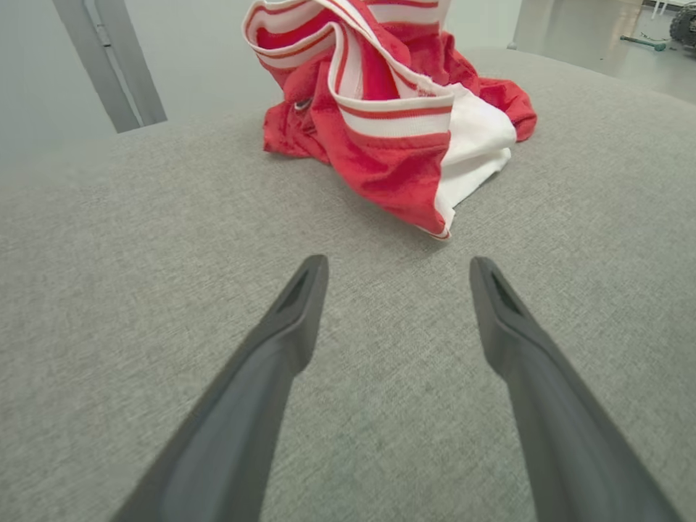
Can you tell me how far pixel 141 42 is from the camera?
0.53m

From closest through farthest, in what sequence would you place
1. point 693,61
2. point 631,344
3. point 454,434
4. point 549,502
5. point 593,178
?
1. point 549,502
2. point 454,434
3. point 631,344
4. point 593,178
5. point 693,61

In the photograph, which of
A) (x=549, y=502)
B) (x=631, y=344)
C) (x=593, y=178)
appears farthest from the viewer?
(x=593, y=178)

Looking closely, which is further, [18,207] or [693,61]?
[693,61]

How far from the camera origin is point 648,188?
231 millimetres

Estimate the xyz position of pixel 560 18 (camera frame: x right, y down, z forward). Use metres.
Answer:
(1.571, -1.805, 2.356)

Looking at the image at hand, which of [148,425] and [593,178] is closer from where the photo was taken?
[148,425]

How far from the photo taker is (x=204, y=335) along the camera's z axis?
0.16m

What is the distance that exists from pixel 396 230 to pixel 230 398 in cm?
14.8

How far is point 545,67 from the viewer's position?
433 millimetres

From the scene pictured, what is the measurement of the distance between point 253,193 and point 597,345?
0.682 ft

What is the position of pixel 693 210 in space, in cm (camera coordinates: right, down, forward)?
(24.2, -3.5, 21.6)

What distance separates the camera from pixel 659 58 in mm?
1666

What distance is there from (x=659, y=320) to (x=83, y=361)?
0.874ft

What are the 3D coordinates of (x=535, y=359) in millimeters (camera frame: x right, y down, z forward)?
(38, 20, 68)

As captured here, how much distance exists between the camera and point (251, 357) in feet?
0.24

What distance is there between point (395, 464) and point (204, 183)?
0.20m

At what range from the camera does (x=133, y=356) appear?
0.506ft

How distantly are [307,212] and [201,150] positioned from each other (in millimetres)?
119

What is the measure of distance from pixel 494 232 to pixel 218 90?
59.4 cm

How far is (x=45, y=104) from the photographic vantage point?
0.51 meters

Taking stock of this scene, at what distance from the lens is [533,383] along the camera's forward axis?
0.07m

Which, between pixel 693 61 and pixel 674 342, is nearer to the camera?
pixel 674 342
